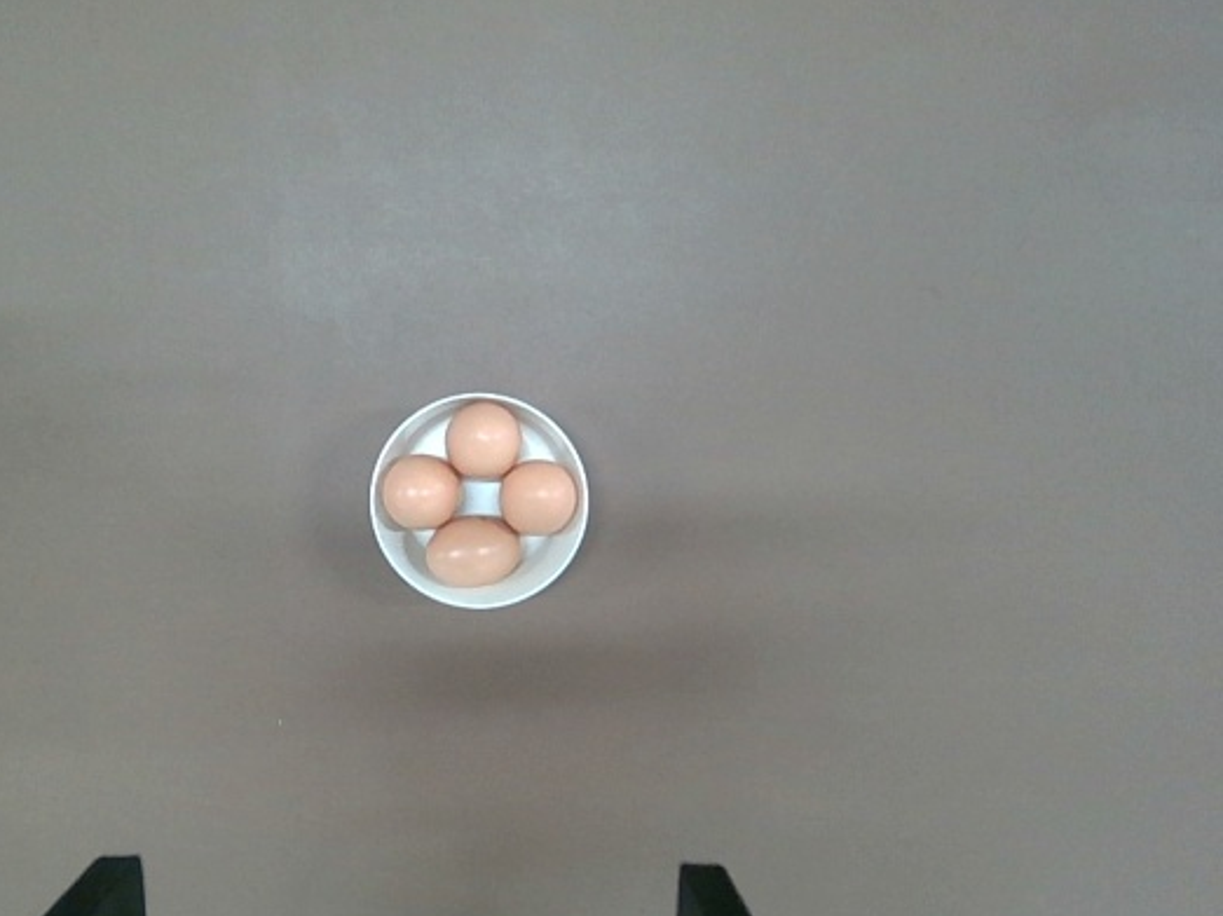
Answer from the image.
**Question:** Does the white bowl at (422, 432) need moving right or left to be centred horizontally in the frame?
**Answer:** right

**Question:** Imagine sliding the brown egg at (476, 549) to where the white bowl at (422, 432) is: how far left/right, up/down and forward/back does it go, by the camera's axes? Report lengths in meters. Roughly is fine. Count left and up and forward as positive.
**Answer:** [0.03, 0.07, 0.02]

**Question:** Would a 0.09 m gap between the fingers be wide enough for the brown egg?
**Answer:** yes

